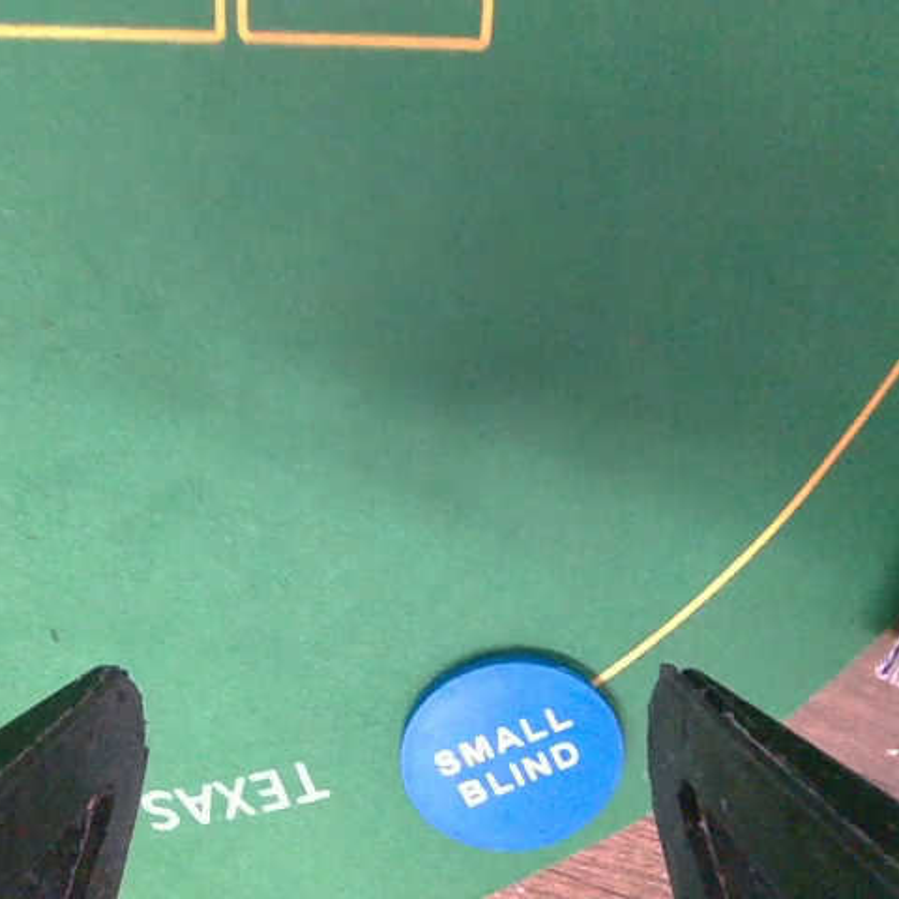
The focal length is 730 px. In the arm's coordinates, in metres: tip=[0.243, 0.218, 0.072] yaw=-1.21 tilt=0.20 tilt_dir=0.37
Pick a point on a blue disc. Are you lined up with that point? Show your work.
Blue disc: pixel (512, 744)
Spot straight below the gripper: (398, 552)
Gap right in the image ≈ 0.024 m
Gap up in the image ≈ -0.043 m
Image right, in the arm's axes = (cos(yaw), sin(yaw)) = (cos(-1.21), sin(-1.21)) = (0.353, -0.936)
Image up, in the arm's axes = (-sin(yaw), cos(yaw)) = (0.936, 0.353)
Move = gap right × image right + gap up × image up = 0.024 × (0.353, -0.936) + (-0.043) × (0.936, 0.353) = (-0.032, -0.038) m
Goal = tip + move = (0.243, 0.218) + (-0.032, -0.038) = (0.211, 0.180) m
Distance to move = √((-0.032)² + (-0.038)²) = 0.050 m
Lined up (within 0.02 m)? 0.050 ≥ 0.02, so no
